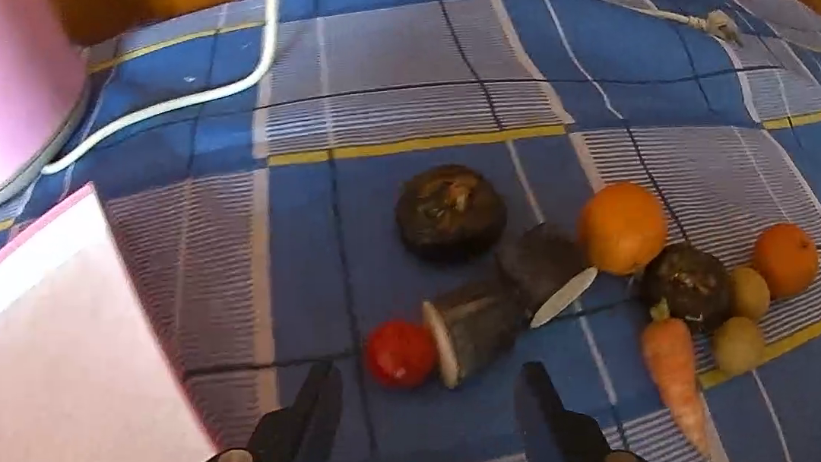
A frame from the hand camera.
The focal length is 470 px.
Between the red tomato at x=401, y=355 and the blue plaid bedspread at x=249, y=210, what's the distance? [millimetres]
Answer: The distance is about 109 millimetres.
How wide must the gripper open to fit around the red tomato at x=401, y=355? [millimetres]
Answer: Roughly 25 millimetres.
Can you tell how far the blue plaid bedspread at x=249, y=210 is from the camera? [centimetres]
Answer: It's about 21.4 centimetres away.
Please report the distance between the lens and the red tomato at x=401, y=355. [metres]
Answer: Looks like 0.159 metres.
